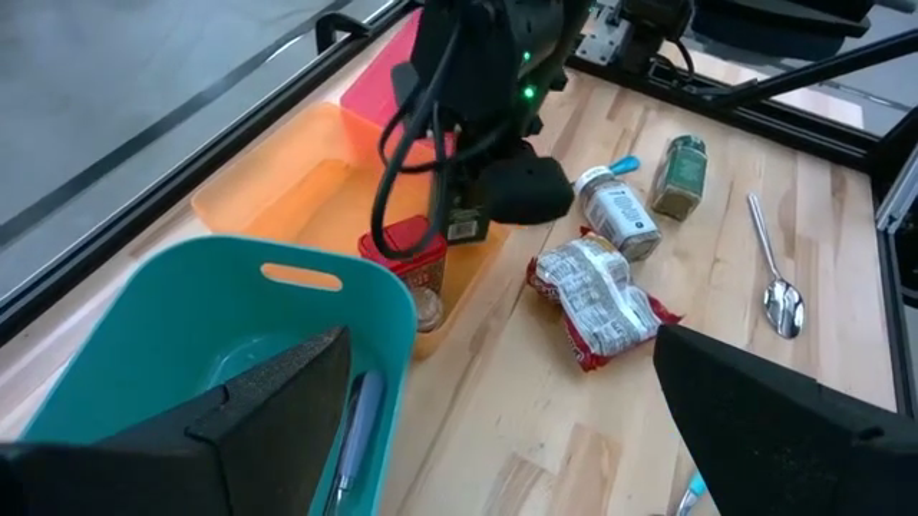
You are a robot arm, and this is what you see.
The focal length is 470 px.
What's the horizontal offset of the jar @ x=409, y=270 from the tool tip in this view?

5 cm to the left

How far is it, along the gripper's heading, from the fingertips to the pack @ x=461, y=227?

32 cm

How much further along its pointing direction must the tool tip go to reach the level of the jar @ x=409, y=270?

25 cm

Tell me whether the pack @ x=461, y=227 is left or right of the end effector.

Left

